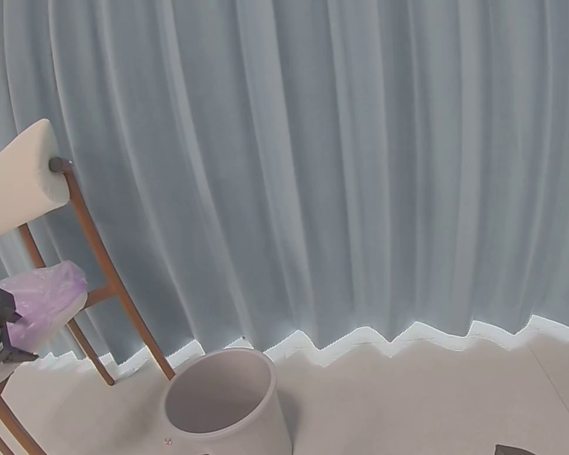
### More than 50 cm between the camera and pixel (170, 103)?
yes

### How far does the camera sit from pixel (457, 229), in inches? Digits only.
27

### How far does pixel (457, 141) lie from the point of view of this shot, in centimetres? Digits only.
64

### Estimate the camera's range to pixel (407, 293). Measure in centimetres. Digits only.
82

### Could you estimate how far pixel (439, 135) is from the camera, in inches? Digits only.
26

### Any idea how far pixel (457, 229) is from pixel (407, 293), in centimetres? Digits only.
24

